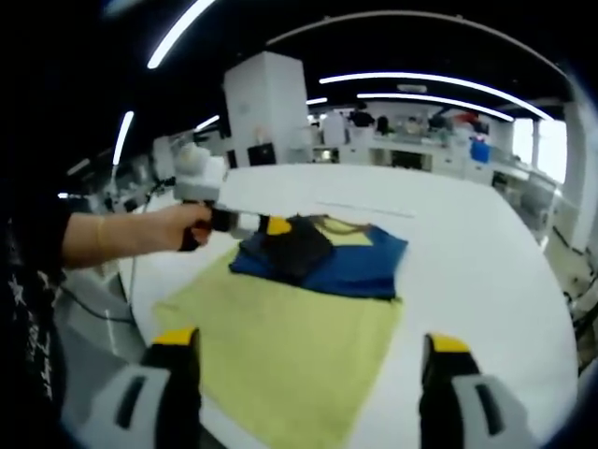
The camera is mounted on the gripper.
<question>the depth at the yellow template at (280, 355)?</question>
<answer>8.1 in</answer>
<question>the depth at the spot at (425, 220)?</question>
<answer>17.5 in</answer>
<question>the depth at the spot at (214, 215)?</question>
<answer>9.2 in</answer>
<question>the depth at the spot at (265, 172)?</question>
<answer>47.1 in</answer>
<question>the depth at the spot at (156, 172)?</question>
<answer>165.5 in</answer>
